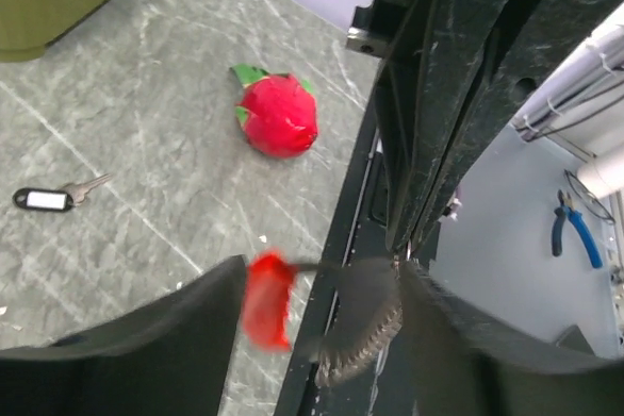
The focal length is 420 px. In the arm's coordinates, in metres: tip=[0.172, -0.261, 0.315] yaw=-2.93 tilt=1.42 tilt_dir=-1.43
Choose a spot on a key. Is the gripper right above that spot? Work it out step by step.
Key: pixel (77, 192)
Going straight down, the gripper lands at: (197, 382)
Gap right in the image ~ -0.148 m
Gap up in the image ~ 0.165 m
Image right, in the arm's axes = (cos(yaw), sin(yaw)) = (cos(-2.93), sin(-2.93)) = (-0.978, -0.210)
Image up, in the arm's axes = (-sin(yaw), cos(yaw)) = (0.210, -0.978)
Move = gap right * image right + gap up * image up = -0.148 * (-0.978, -0.210) + 0.165 * (0.210, -0.978) = (0.179, -0.130) m
New position = tip + move = (0.172, -0.261) + (0.179, -0.130) = (0.351, -0.391) m
Length of the move = sqrt(0.179**2 + (-0.130)**2) = 0.221 m
Lined up (within 0.02 m)? 0.221 >= 0.02, so no
